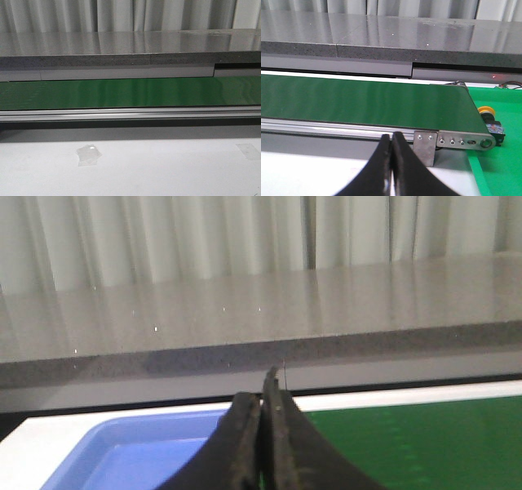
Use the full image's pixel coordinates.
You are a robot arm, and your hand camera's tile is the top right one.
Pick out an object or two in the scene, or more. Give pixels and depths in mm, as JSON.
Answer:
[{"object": "metal bracket", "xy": [425, 147], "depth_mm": 298}, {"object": "button", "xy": [490, 116], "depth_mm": 388}, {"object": "green conveyor belt", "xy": [362, 101], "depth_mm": 354}]

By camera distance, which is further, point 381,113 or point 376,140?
point 376,140

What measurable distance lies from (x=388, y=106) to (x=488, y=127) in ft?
0.602

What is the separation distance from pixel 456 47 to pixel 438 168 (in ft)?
1.264

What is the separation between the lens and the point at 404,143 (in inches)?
3.90

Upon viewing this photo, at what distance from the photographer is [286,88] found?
1.280 ft

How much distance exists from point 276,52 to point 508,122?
64.4cm

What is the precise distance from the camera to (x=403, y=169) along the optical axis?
77 mm

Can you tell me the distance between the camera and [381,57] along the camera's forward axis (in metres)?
0.579

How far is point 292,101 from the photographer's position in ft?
1.151

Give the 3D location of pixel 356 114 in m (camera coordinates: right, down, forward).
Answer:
(-0.059, 0.033, 0.321)

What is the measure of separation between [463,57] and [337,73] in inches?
14.99

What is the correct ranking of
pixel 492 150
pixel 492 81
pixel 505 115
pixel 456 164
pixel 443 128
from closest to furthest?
pixel 443 128 → pixel 456 164 → pixel 492 150 → pixel 505 115 → pixel 492 81

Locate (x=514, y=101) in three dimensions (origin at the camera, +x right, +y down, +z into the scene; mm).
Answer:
(293, 18, 487)

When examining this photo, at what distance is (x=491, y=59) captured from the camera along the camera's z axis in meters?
0.552

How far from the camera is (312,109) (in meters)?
0.331

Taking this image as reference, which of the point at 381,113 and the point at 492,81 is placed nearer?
the point at 381,113

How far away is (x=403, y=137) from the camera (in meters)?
0.103
